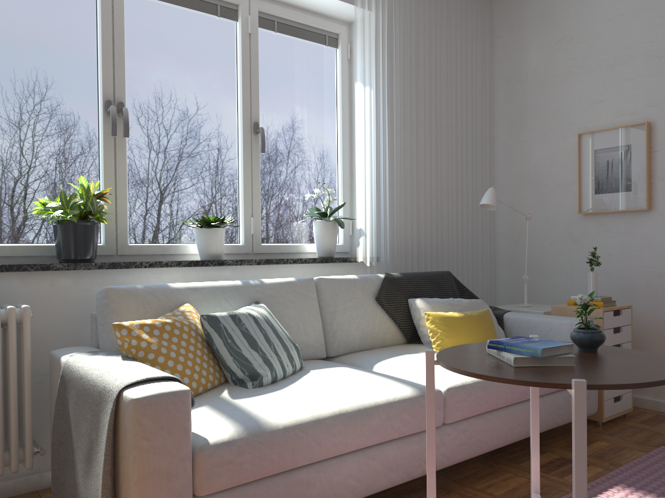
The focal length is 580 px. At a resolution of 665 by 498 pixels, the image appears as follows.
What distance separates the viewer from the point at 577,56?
3784 millimetres

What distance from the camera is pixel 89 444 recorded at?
172cm

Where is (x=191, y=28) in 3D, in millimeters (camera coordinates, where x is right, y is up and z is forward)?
(-752, 1236, 3079)

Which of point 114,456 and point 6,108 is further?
point 6,108

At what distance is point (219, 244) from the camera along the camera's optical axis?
2916 mm

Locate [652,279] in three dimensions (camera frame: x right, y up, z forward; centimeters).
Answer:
(191, -12, 344)

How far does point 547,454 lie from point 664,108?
2.14 metres

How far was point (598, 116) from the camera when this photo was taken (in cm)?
368

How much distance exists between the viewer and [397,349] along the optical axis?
9.68 feet

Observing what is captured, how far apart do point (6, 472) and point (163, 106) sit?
72.2 inches

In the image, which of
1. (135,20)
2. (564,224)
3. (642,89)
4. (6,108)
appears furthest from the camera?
(564,224)

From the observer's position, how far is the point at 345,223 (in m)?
3.69

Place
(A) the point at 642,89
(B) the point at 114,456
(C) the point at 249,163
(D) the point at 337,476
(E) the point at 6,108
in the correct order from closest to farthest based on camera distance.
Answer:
(B) the point at 114,456, (D) the point at 337,476, (E) the point at 6,108, (C) the point at 249,163, (A) the point at 642,89

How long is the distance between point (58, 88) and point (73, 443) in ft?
5.46

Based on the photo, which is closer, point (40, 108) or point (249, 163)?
point (40, 108)

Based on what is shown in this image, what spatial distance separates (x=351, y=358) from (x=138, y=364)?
120 cm

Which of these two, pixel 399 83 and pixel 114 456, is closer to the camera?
pixel 114 456

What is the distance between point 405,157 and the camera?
360 cm

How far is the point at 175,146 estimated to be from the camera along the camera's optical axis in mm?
3023

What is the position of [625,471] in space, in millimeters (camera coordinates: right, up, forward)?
(1258, -914, 2471)

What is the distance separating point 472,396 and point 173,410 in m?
1.28

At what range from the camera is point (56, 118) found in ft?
8.75

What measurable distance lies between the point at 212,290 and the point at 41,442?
3.08 ft
